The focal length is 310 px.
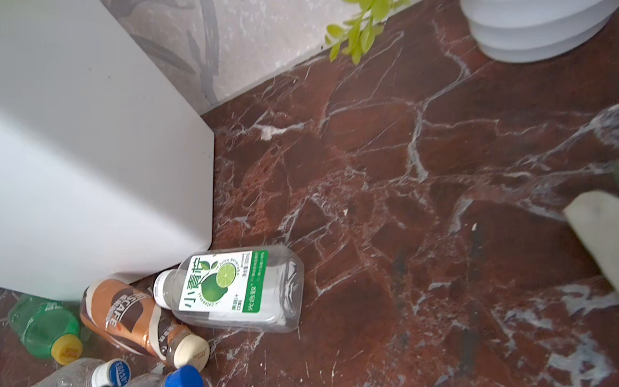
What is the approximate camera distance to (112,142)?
0.847 feet

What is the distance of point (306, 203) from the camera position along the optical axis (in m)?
0.33

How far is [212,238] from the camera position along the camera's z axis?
359 millimetres

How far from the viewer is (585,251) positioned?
0.708ft

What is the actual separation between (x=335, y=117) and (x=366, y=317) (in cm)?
21.3

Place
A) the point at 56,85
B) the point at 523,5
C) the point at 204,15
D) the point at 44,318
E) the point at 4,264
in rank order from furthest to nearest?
the point at 204,15 → the point at 44,318 → the point at 4,264 → the point at 523,5 → the point at 56,85

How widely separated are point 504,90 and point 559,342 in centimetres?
19.2

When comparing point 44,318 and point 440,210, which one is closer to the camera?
point 440,210

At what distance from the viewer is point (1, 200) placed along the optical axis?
0.22 meters

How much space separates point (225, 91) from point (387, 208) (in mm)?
367

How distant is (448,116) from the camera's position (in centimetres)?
30.7

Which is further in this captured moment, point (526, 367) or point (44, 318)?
point (44, 318)

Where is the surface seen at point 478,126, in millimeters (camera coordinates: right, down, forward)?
(139, -51, 290)

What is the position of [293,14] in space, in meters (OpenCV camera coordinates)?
(-0.027, -0.227, 0.448)

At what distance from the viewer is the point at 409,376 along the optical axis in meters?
0.21

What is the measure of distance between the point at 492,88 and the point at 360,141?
0.12 m

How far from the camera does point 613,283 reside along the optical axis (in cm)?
19.5
